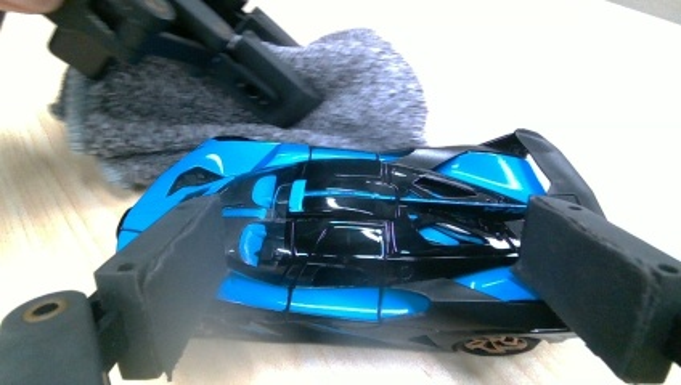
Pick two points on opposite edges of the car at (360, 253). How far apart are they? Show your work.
Physical span: about 6.1 cm
Edges: (358, 151), (362, 341)
Apparent span = sqrt((362 - 358)^2 + (341 - 151)^2) = 190 px
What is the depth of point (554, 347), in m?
0.108
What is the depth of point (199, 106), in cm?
13.3
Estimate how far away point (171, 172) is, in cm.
12.6
